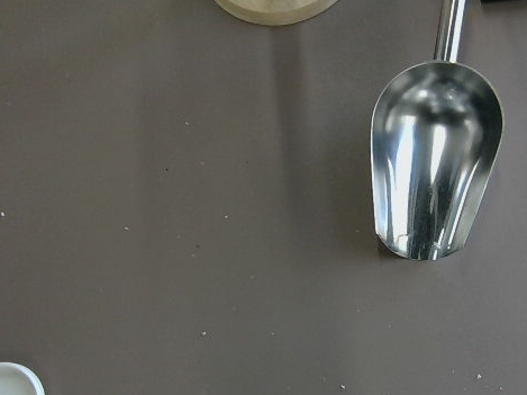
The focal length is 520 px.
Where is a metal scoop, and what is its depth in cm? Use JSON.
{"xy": [435, 174], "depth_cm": 40.2}
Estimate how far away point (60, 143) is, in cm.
45.6
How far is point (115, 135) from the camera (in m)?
0.453
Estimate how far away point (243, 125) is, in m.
0.444
